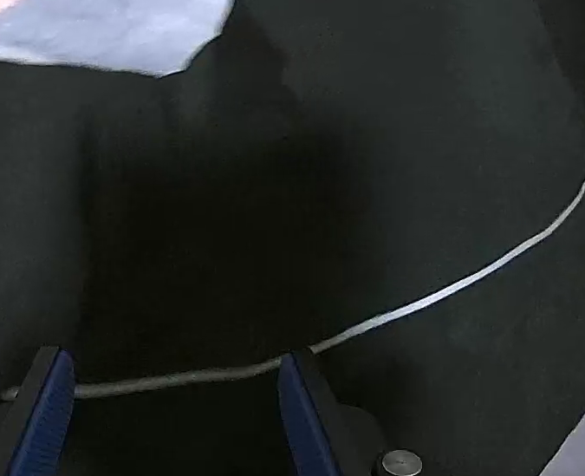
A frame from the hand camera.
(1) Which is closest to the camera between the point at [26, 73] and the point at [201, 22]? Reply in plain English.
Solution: The point at [26, 73] is nearer the lens.
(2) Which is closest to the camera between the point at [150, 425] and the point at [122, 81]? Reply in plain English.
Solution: The point at [150, 425] is nearer the lens.
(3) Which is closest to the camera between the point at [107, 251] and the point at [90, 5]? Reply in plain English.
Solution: The point at [107, 251] is nearer the lens.
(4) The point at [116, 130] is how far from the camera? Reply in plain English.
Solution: 191 millimeters or so.
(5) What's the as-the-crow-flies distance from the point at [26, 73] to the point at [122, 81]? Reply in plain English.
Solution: approx 40 millimeters
